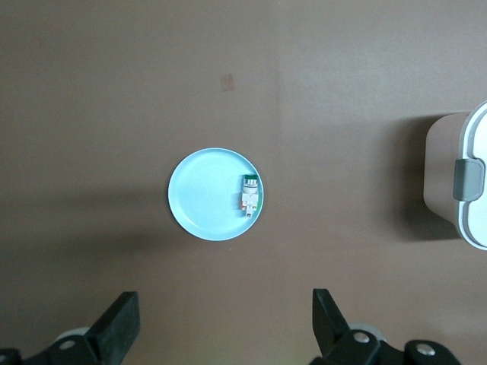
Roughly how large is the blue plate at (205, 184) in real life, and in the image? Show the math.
Real span ≈ 18.3 cm
Opposite edges: (182, 161), (249, 227)
Span in pixels = √((249 - 182)² + (227 - 161)²) = 94 px
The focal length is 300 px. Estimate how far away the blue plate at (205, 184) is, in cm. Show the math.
Depth = focal length · real span / span in pixels = 300 · 18.3 / 94 = 58.4 cm
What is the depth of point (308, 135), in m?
0.570
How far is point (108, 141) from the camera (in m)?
0.565
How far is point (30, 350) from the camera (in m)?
0.643
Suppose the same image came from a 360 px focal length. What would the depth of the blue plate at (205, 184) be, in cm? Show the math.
Depth = focal length · real span / span in pixels = 360 · 18.3 / 94 = 70.1 cm
